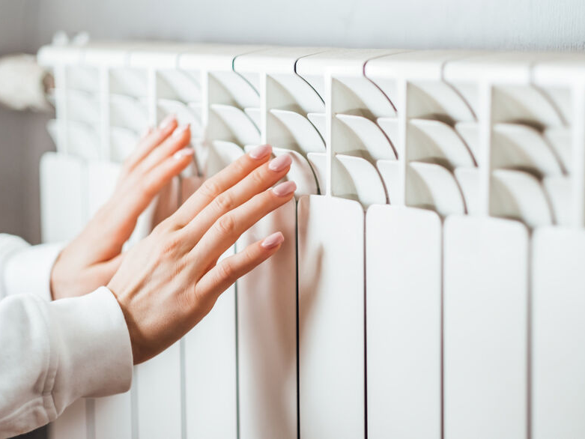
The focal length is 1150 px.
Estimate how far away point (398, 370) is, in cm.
77.9
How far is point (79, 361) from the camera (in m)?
0.829
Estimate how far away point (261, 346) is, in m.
0.868
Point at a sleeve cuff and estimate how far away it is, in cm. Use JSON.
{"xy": [89, 347], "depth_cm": 83.0}
